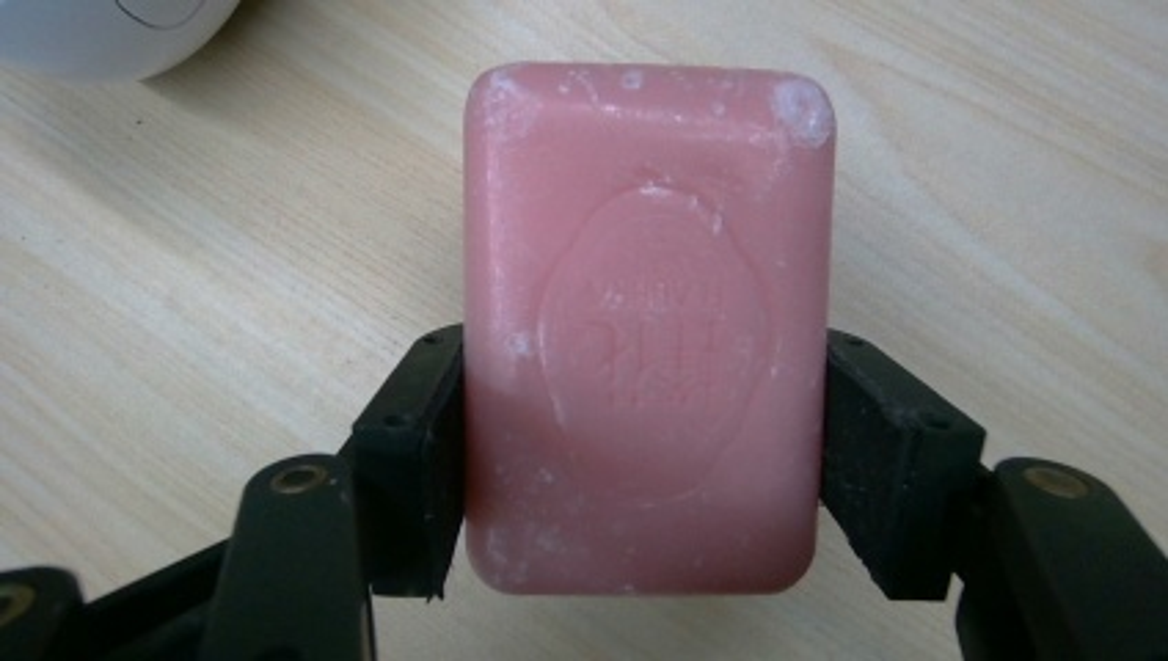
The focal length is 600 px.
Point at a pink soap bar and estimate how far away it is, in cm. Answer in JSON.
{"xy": [651, 169], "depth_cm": 7.7}
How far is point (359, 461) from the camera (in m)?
0.069
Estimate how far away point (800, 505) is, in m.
0.085
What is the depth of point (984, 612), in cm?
6.5
